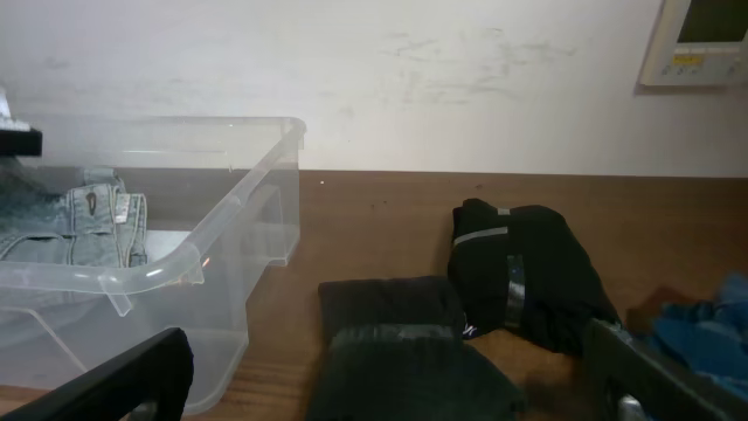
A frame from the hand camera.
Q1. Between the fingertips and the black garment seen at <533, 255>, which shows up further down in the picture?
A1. The fingertips

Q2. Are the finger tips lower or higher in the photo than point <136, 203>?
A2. Lower

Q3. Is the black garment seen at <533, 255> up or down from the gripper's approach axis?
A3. Down

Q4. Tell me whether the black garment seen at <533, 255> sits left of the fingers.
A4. No

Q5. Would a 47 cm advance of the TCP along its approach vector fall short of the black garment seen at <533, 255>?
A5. No

